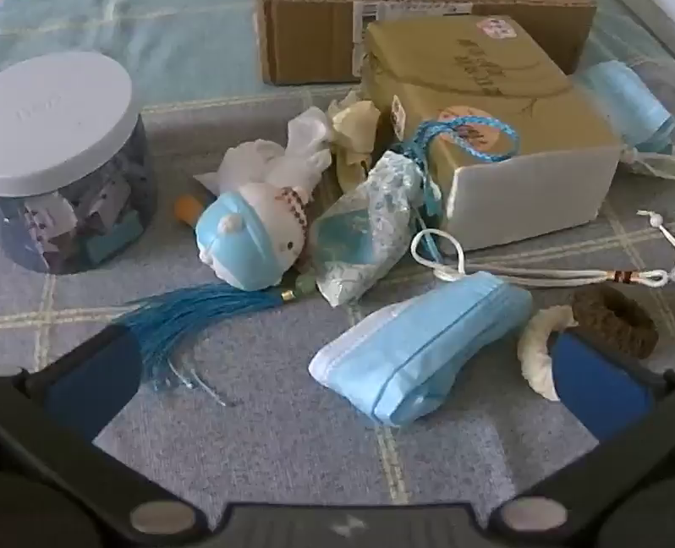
The range from the camera to the spot at pixel (424, 62) is 31.5 cm.
Measured point to point, the spot at pixel (349, 430) and the spot at pixel (306, 168) are 13.2 cm apart.
The spot at pixel (306, 168) appears at a camera distance of 31.3 cm.
The spot at pixel (424, 62) and the spot at pixel (518, 149) sit about 8.4 cm from each other.
The range from the camera to the spot at pixel (20, 423) is 7.9 cm.
